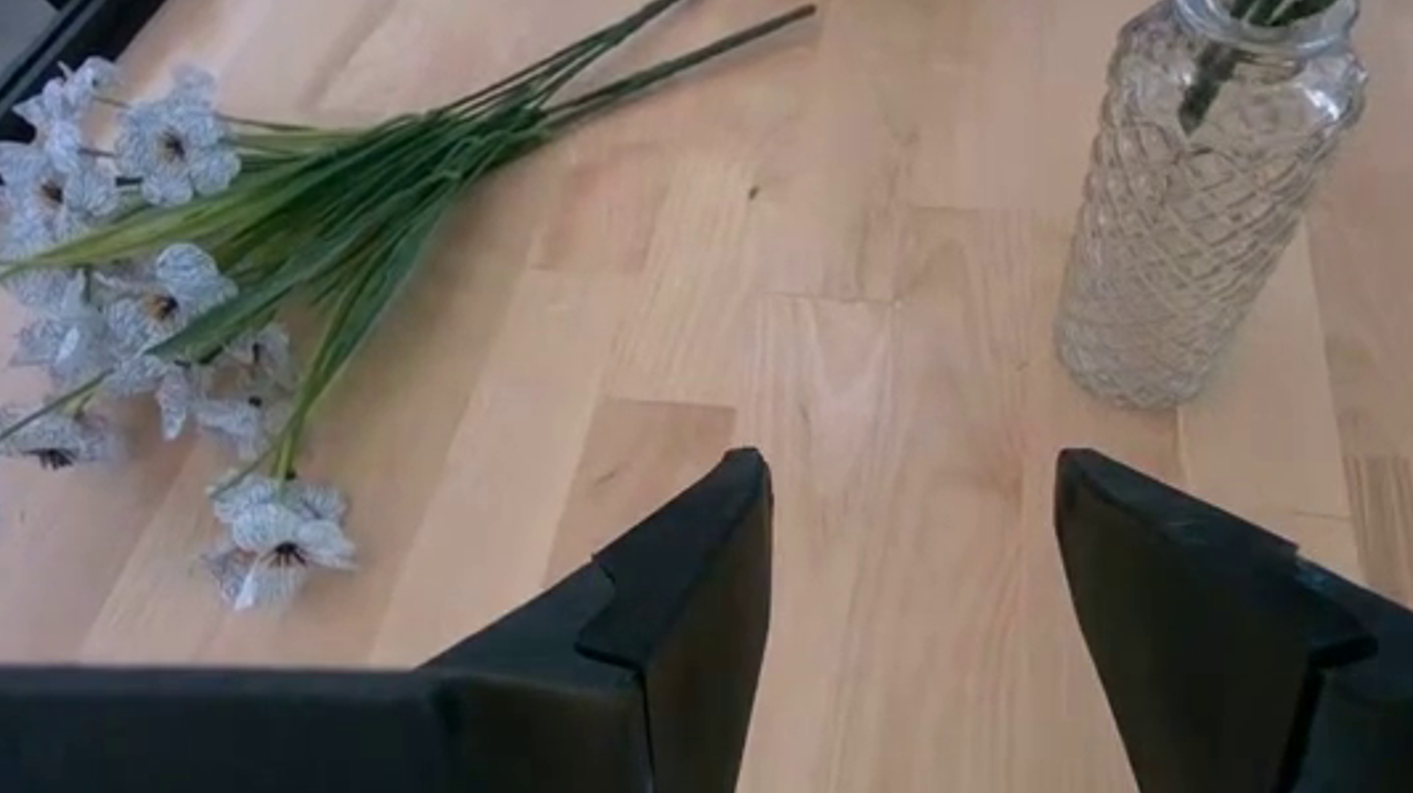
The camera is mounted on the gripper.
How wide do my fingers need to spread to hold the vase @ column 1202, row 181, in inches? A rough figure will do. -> 2
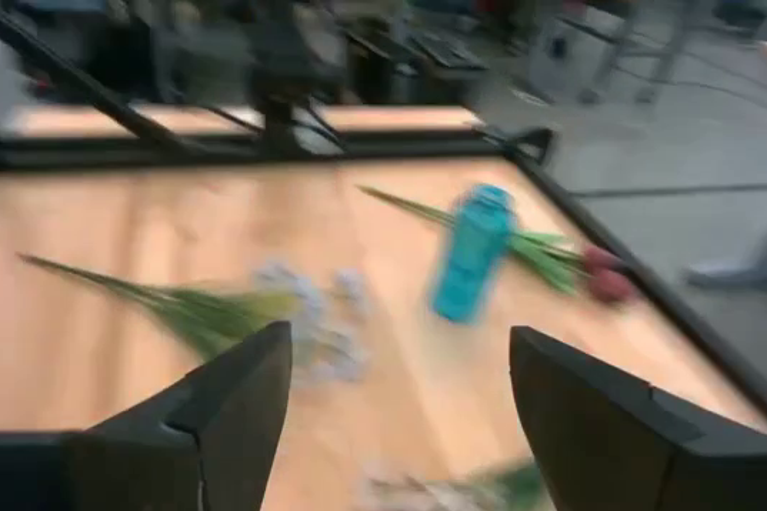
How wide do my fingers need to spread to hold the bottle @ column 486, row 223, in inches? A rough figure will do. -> 2
